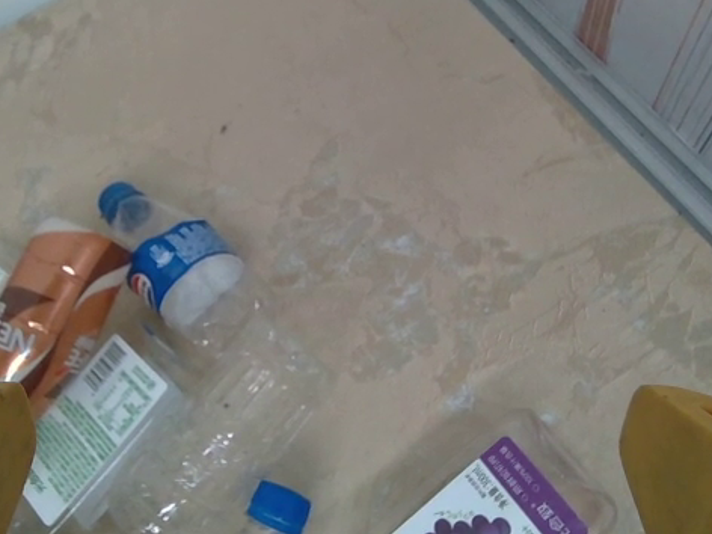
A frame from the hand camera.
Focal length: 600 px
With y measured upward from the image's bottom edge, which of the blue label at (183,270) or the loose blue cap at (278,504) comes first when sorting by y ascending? The loose blue cap
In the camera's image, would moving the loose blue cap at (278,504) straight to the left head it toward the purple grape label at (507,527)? No
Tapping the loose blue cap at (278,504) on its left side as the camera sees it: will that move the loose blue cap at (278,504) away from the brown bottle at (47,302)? Yes
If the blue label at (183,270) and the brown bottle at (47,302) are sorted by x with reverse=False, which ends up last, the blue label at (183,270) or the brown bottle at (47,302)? The blue label
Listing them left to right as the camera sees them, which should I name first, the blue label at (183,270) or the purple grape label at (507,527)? The blue label
